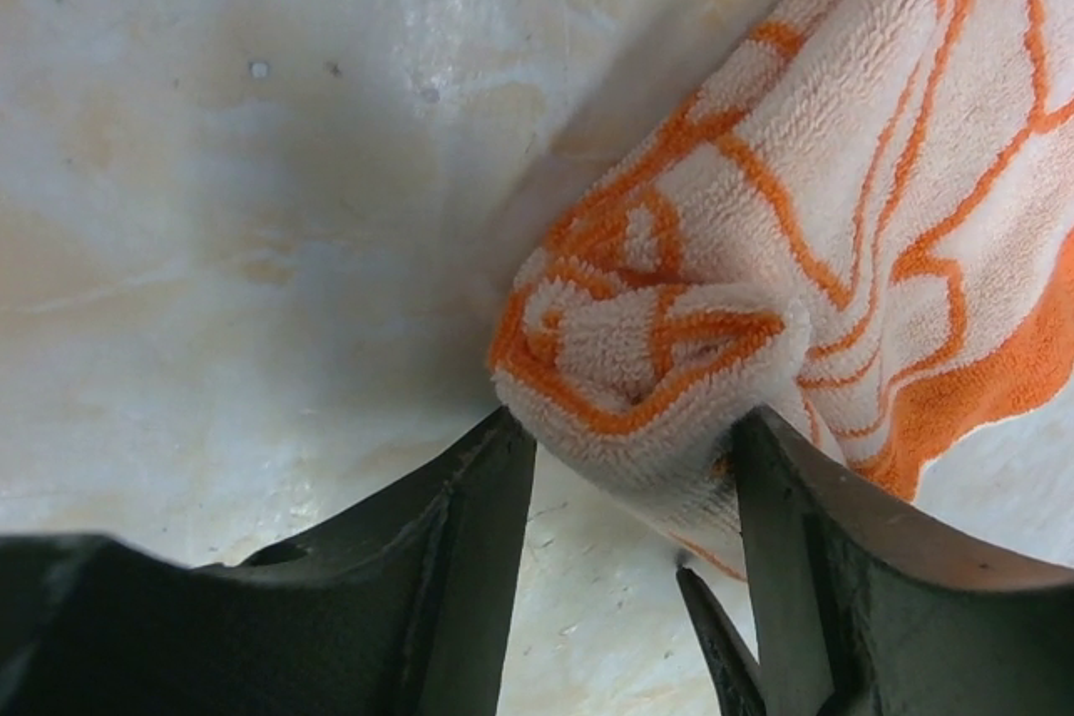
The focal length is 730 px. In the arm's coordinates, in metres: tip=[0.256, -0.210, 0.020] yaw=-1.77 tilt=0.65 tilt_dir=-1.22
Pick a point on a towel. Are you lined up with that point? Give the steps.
Towel: pixel (835, 261)
Spot straight below the gripper: (627, 415)
Offset right in the image ≈ 0.050 m
Offset up in the image ≈ 0.023 m
Image right, in the arm's axes = (cos(yaw), sin(yaw)) = (cos(-1.77), sin(-1.77)) = (-0.198, -0.980)
Image up, in the arm's axes = (-sin(yaw), cos(yaw)) = (0.980, -0.198)
Move = offset right × image right + offset up × image up = 0.050 × (-0.198, -0.980) + 0.023 × (0.980, -0.198) = (0.013, -0.054) m
Target = tip + move = (0.256, -0.210) + (0.013, -0.054) = (0.269, -0.264) m
Length of the move = √(0.013² + (-0.054)²) = 0.056 m
Lined up (within 0.02 m)? 0.056 ≥ 0.02, so no
